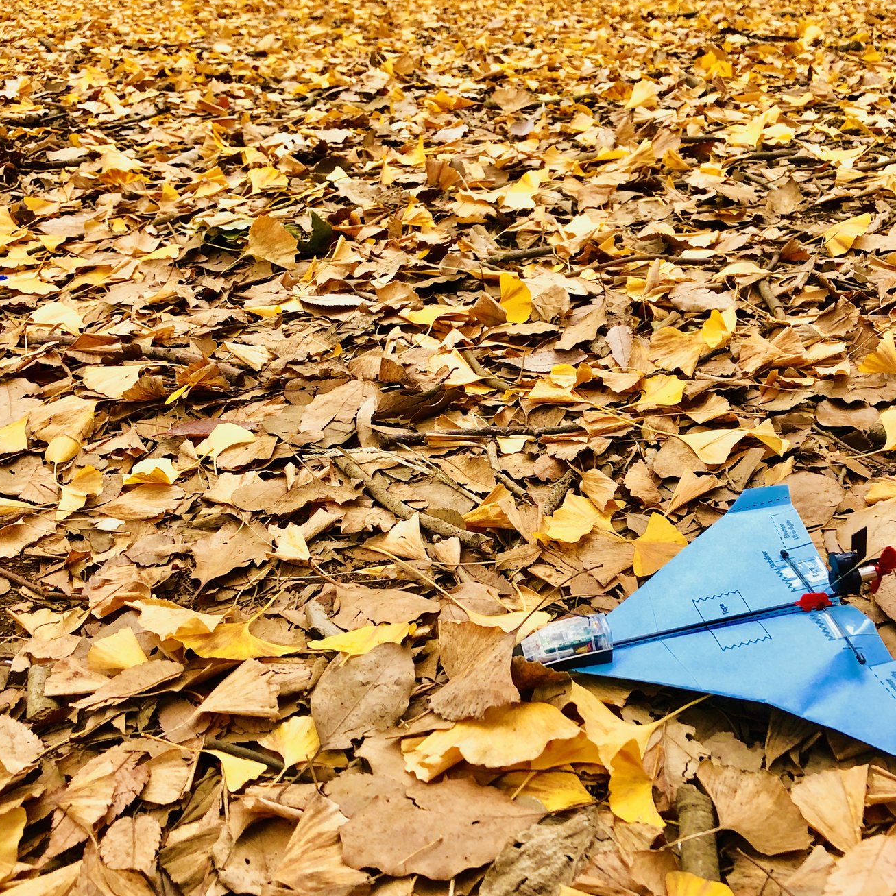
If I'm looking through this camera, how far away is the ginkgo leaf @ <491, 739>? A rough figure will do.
14 inches

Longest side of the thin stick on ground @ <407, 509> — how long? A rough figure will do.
4 inches

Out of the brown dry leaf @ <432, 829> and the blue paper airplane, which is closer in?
the brown dry leaf

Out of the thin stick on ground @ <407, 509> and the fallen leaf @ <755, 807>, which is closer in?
the fallen leaf

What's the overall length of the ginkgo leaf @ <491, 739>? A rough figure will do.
3 inches

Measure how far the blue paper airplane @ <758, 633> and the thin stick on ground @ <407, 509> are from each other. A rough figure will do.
8 inches

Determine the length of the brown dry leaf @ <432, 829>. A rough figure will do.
3 inches

